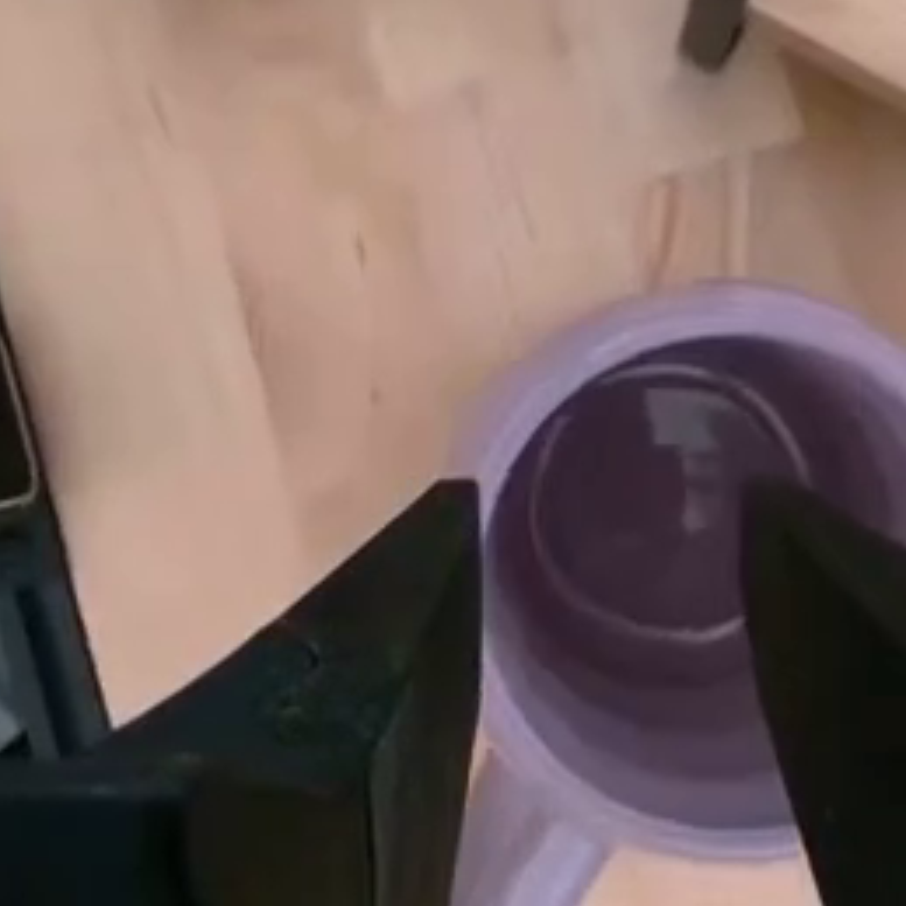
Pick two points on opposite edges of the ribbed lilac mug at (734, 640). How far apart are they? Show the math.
True size ≈ 8.1 cm
Edges: (733, 857), (738, 283)
Size in the image = √((738 - 733)² + (857 - 283)²) = 574 px
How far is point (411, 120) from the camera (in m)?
0.271
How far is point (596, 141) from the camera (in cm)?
26.9
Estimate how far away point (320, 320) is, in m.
0.270
